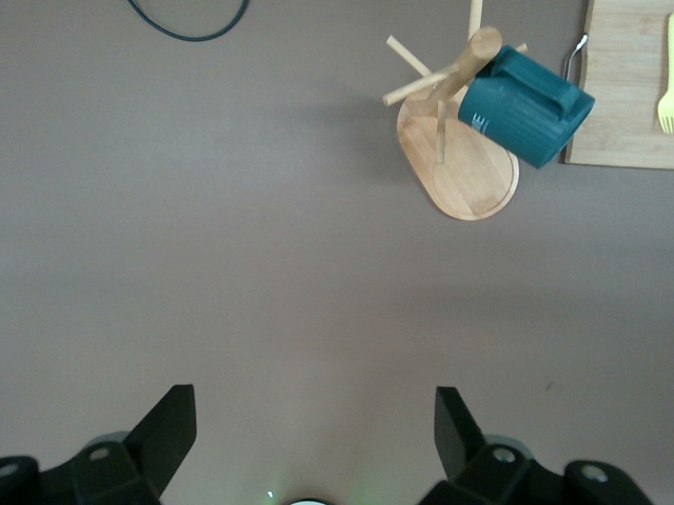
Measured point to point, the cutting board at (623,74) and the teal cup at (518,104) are 34 cm apart.
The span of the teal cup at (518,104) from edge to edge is 10 cm.
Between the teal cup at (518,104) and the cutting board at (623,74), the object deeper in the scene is the cutting board.
